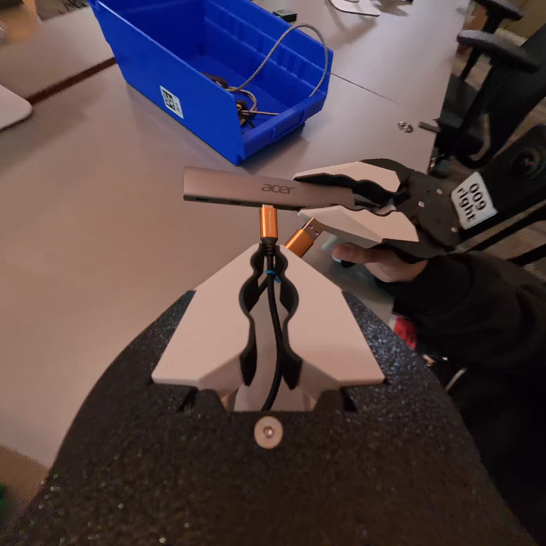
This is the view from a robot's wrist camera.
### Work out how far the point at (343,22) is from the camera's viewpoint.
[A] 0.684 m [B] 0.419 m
[A]

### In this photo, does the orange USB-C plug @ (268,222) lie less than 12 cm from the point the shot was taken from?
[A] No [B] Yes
[A]

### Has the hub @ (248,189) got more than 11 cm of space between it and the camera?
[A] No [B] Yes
[B]

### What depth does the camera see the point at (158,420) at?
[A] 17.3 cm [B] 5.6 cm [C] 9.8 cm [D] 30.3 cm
[B]

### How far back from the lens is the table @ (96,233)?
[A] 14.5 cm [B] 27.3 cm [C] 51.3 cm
[B]

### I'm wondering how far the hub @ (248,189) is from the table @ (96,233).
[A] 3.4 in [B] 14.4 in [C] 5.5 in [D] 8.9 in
[D]

